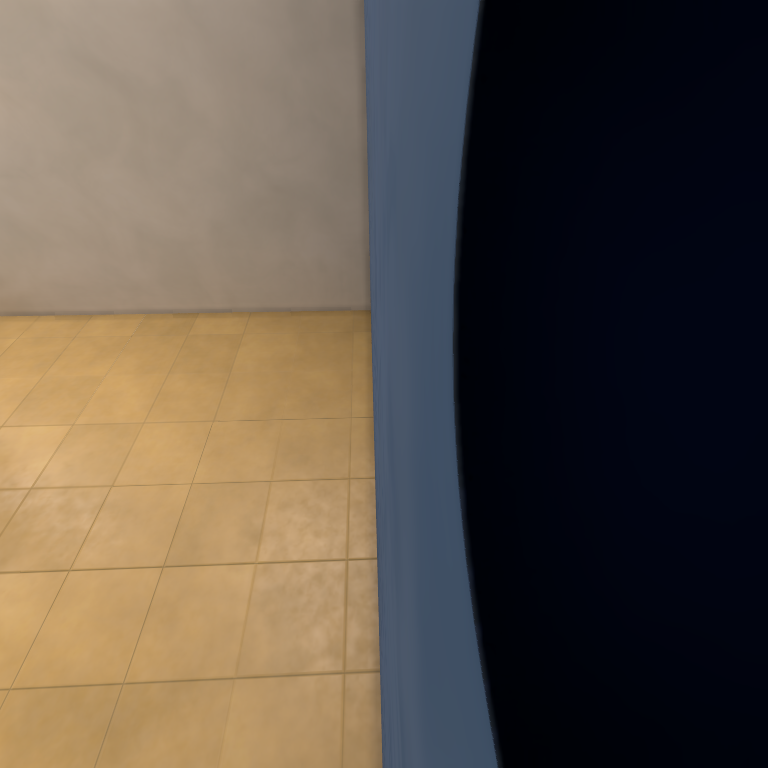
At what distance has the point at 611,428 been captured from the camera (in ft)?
0.33

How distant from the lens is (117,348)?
195.7 cm

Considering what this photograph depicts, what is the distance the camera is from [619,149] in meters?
0.10

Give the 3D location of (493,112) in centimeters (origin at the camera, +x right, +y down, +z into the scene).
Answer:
(5.5, -13.6, 18.8)

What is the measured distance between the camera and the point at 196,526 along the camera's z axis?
1.32 metres

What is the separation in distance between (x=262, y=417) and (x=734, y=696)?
5.566ft

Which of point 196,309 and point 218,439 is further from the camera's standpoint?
point 196,309

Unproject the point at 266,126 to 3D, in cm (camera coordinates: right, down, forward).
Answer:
(-48.0, -105.2, 152.7)

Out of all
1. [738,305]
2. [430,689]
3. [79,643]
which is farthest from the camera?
[79,643]

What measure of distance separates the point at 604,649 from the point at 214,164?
78.53 inches

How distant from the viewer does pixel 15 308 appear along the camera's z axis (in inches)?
82.78

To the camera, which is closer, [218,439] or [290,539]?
[290,539]

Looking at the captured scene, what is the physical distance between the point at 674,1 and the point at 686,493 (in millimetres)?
102

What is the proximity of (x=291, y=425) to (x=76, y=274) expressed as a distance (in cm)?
147.4

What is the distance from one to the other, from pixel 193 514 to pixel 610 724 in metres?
1.50

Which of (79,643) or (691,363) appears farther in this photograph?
(79,643)

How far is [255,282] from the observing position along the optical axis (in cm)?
204.3

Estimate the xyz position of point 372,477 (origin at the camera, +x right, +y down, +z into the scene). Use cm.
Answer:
(-4.5, 36.4, 145.4)

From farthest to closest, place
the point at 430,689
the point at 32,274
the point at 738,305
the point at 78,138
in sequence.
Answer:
the point at 32,274
the point at 78,138
the point at 738,305
the point at 430,689

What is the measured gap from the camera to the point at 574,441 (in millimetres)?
119

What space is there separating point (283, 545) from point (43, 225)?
1.89 meters

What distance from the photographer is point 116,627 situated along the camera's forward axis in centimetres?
110.9

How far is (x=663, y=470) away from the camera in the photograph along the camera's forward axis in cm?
8.3
